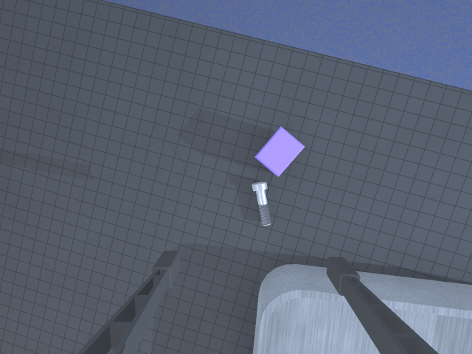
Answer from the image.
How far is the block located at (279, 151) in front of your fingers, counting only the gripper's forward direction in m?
Roughly 0.071 meters.
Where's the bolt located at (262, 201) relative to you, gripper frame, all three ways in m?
Head 0.014 meters to the right, 0.015 meters up and 0.094 meters forward.
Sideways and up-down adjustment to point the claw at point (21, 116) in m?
Approximately 0.263 meters to the left and 0.104 meters up.
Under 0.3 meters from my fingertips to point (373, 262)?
Yes.
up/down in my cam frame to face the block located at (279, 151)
Go up.
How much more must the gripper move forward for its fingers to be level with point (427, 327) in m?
About 0.080 meters along the axis.
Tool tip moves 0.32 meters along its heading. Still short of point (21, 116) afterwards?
No.
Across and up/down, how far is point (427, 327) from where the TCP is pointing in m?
0.188 meters to the right and 0.116 meters down, roughly.
